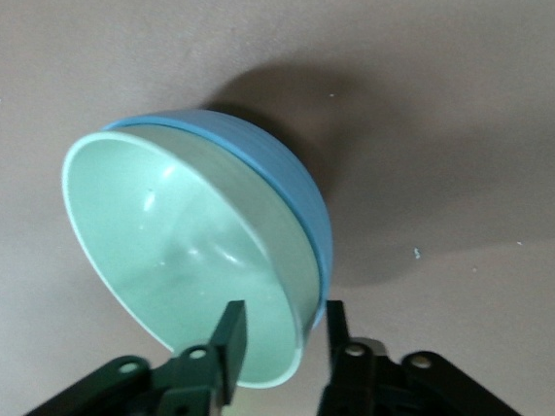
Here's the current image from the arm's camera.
Prompt: remaining end effector advance to the green bowl at pixel (183, 230), in cm?
Response: Around 6.2 cm forward.

Prompt: Horizontal and vertical move so the jaws point at the green bowl at pixel (183, 230), in cm?
Response: The offset is 6.3 cm left and 2.5 cm up.

